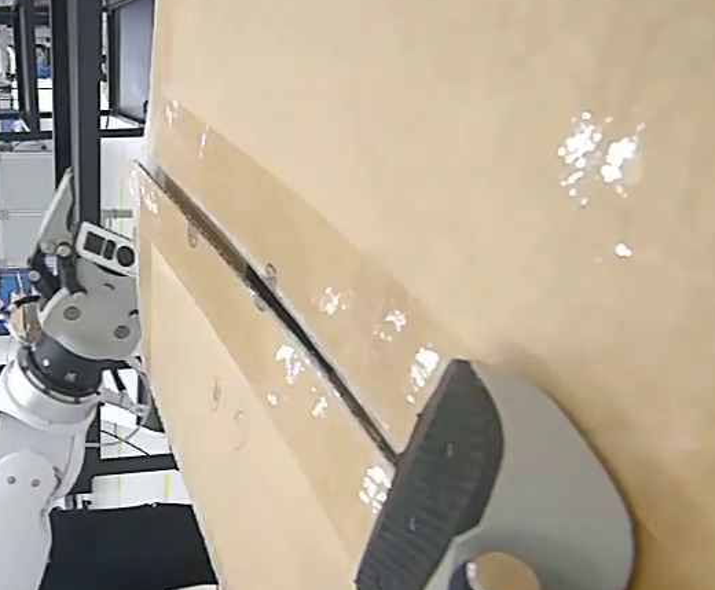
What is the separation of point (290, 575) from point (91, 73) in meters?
0.656

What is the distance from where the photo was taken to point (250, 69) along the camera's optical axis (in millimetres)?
194

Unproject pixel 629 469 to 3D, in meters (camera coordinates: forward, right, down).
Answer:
(0.089, 0.031, 0.021)

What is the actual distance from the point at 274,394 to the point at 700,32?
0.129 m

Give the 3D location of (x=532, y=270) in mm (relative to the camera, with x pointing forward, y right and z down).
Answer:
(103, 23, -2)

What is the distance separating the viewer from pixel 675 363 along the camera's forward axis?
84mm

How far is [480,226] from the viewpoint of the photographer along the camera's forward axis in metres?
0.113

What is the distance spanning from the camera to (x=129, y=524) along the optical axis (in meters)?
0.892

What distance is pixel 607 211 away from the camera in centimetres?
9.2

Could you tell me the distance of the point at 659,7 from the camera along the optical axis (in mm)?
84

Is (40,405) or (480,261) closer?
(480,261)

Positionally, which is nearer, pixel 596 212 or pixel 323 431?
pixel 596 212

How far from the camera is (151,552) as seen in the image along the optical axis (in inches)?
34.77

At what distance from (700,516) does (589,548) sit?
12 millimetres

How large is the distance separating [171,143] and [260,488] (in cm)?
14.9

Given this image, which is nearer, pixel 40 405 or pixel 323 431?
pixel 323 431

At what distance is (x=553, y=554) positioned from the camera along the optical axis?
0.084 meters
